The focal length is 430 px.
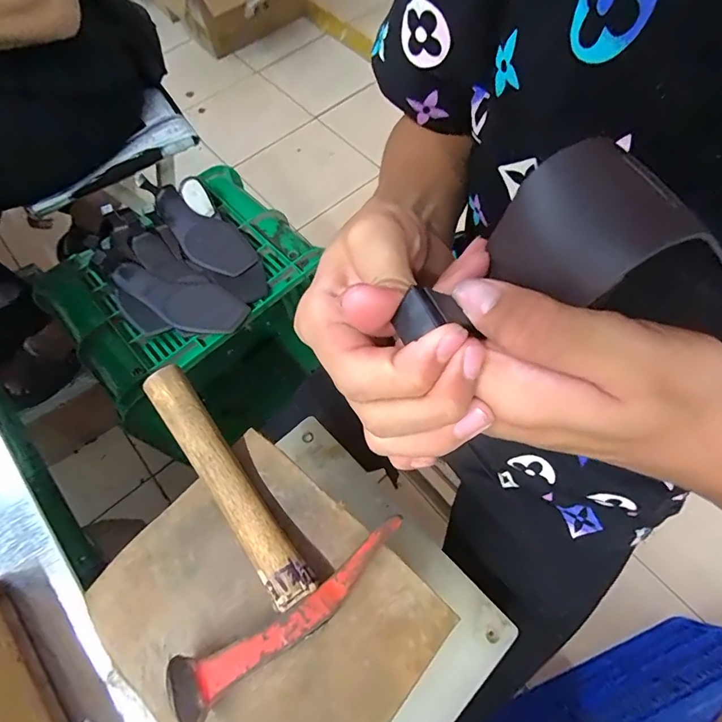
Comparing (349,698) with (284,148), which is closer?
(349,698)

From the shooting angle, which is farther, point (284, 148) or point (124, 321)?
point (284, 148)

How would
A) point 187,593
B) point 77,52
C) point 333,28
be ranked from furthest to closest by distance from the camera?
point 333,28
point 77,52
point 187,593

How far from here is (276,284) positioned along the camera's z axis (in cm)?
66.3

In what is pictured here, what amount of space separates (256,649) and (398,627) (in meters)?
0.082

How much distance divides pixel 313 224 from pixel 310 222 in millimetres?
16

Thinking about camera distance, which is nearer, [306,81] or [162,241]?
[162,241]

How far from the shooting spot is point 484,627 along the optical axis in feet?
1.262

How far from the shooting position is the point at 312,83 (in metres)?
1.712

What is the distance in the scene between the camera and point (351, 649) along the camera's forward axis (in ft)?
0.819

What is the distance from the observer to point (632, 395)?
13.2cm

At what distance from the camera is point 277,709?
0.240 metres

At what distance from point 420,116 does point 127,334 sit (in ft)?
1.692

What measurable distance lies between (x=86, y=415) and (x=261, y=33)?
165.8cm

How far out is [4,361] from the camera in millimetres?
879

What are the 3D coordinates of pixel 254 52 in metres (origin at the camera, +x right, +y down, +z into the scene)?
(-0.445, -1.285, 1.805)

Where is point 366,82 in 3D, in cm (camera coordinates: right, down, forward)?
(2.3, -106.8, 166.2)

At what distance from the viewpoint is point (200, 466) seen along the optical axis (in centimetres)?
29.0

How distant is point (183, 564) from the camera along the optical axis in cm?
27.4

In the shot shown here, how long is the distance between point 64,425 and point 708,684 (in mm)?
1427

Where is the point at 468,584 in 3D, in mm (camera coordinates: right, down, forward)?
(99, 207, 401)

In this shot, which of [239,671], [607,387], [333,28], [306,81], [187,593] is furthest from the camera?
[333,28]

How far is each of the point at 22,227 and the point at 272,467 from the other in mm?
1399
